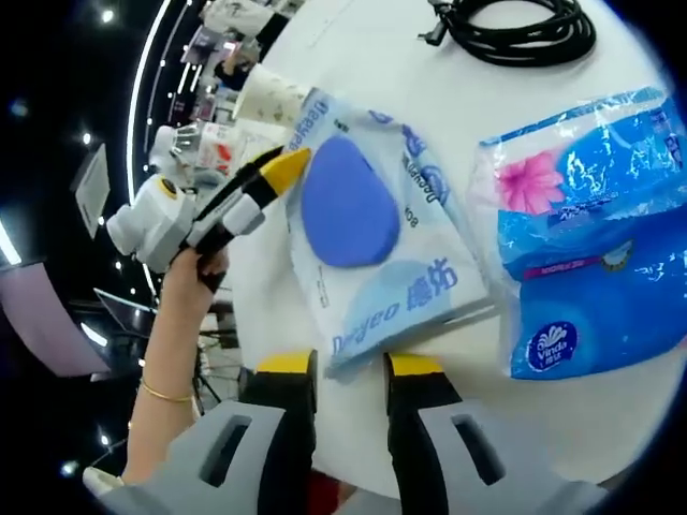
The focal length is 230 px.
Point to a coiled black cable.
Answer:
(515,27)

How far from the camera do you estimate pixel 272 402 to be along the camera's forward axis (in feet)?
0.209

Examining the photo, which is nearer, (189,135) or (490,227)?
(490,227)

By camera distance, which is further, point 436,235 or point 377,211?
point 377,211

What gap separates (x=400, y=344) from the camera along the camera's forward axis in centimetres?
11.8

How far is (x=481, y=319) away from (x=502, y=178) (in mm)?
62

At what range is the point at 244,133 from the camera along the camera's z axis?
0.816 ft

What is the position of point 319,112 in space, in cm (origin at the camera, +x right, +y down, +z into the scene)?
(-2.5, -12.4, 17.2)

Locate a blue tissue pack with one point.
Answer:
(580,258)

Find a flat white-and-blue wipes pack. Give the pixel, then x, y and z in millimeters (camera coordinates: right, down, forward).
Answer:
(366, 236), at (11, -10, 133)

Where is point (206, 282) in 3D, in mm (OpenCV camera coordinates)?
(-144, 30, 198)

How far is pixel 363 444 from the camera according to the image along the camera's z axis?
131 mm

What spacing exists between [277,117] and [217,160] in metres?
0.096

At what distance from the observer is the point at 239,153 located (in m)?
0.246

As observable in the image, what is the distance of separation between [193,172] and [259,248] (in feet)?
10.626

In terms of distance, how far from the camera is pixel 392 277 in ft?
0.380

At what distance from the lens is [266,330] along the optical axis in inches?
10.73

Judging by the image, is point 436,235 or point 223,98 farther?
point 223,98

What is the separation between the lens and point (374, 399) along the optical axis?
12.9cm

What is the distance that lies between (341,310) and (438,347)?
6.6cm
